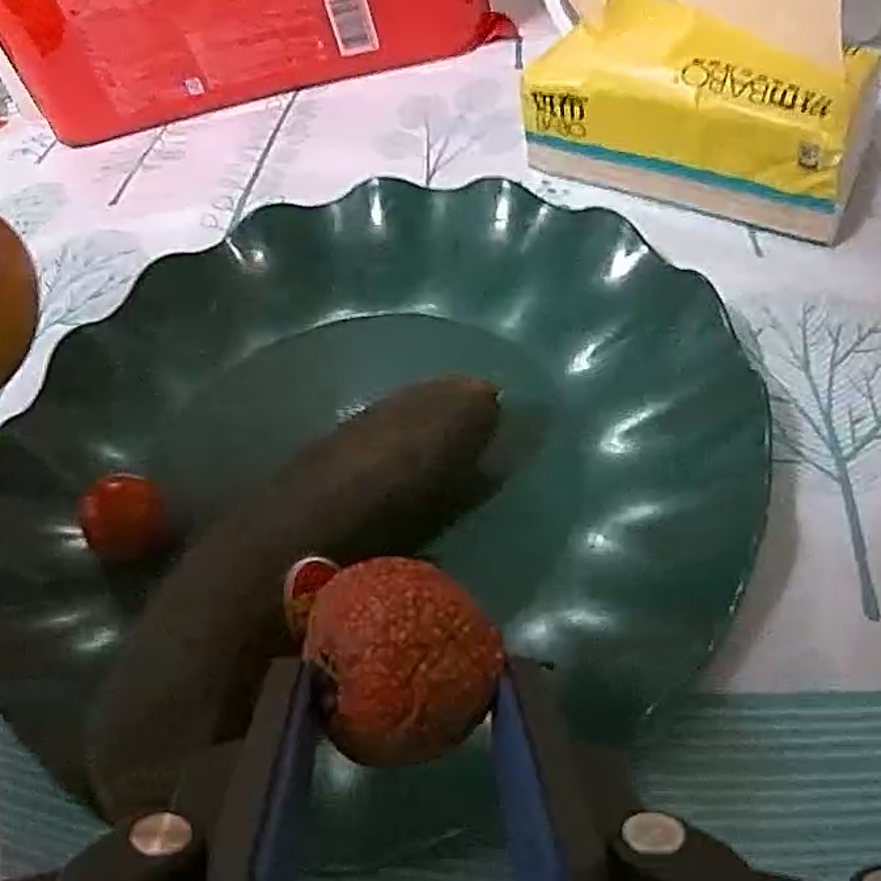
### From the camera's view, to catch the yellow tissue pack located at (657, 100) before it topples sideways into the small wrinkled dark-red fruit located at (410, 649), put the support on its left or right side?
Left.

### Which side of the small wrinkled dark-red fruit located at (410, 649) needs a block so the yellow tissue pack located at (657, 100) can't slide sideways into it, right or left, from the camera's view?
Right.

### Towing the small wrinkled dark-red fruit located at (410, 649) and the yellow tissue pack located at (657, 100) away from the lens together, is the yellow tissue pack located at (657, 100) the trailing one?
No.

